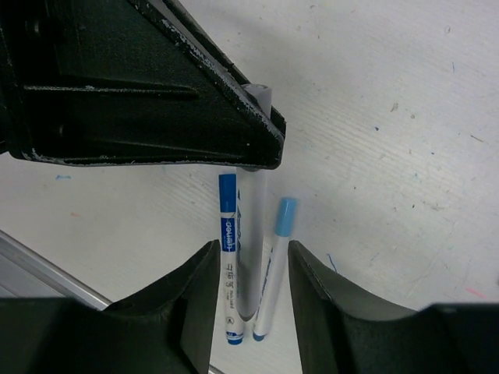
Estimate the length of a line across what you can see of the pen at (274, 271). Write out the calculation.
True span: about 12.4 cm
Edges: (260, 340), (290, 198)
Span in pixels = sqrt((290 - 260)^2 + (340 - 198)^2) = 145 px
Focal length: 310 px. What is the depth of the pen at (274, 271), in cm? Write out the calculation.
Depth = focal length * true span / span in pixels = 310 * 12.4 / 145 = 26.5 cm
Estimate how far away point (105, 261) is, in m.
0.285
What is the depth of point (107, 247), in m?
0.284
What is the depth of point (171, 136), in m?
0.104
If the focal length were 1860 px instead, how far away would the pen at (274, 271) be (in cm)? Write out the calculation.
Depth = focal length * true span / span in pixels = 1860 * 12.4 / 145 = 159.1 cm
